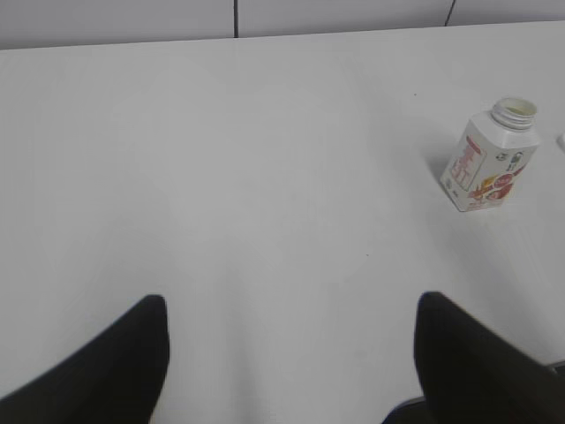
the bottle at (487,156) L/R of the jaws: Right
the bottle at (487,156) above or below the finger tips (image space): Above
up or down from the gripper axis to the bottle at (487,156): Down
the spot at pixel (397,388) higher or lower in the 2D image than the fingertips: Lower
